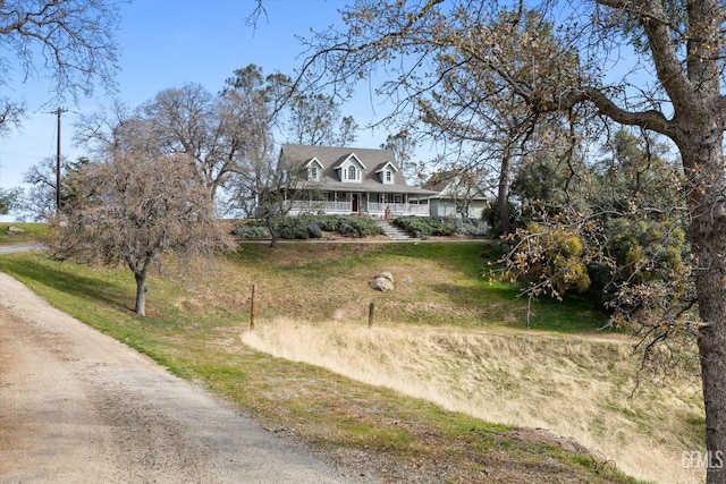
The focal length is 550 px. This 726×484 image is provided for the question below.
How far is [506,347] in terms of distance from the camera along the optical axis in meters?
20.4

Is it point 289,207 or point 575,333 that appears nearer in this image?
point 575,333

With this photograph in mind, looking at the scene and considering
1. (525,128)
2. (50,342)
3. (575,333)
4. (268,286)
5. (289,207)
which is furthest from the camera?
(289,207)

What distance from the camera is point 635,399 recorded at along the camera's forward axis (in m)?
15.6

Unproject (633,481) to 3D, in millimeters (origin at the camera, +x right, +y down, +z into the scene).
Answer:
(3142, 2780, 6441)

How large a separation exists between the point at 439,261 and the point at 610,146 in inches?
1128

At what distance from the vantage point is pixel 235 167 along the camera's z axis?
3525cm

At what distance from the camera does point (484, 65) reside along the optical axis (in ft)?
16.4

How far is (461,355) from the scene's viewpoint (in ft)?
64.1

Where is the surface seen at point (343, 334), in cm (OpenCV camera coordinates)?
(-71, 332, 1978)

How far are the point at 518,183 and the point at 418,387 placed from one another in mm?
14902

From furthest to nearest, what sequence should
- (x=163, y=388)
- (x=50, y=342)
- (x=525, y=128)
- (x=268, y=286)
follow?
(x=268, y=286), (x=50, y=342), (x=163, y=388), (x=525, y=128)

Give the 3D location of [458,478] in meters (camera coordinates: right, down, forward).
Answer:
(0.91, 2.26, 5.29)

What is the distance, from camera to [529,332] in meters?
23.4

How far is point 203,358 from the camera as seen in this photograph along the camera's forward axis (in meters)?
12.4

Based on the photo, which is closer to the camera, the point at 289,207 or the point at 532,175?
the point at 532,175

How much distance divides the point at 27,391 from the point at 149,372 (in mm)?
2141

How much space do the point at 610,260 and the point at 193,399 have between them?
5955 millimetres

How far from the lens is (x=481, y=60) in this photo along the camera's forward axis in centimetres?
509

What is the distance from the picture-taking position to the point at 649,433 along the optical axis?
13867 millimetres

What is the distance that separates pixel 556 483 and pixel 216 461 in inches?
131

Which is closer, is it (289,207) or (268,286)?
(268,286)

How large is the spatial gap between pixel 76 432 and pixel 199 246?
46.7 ft
